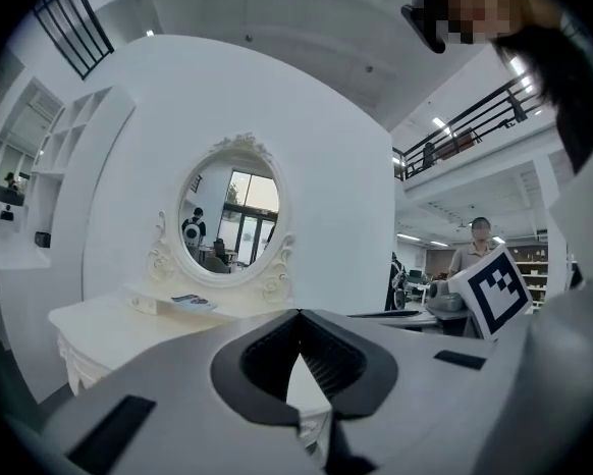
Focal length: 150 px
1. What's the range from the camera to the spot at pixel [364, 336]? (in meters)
0.064
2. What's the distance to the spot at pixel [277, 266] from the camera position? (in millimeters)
654
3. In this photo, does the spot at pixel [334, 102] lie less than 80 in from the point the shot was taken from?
Yes.
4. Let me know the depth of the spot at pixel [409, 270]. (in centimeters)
430.9
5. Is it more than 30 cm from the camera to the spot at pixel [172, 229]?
Yes.
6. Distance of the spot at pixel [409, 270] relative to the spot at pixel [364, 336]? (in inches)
224.8
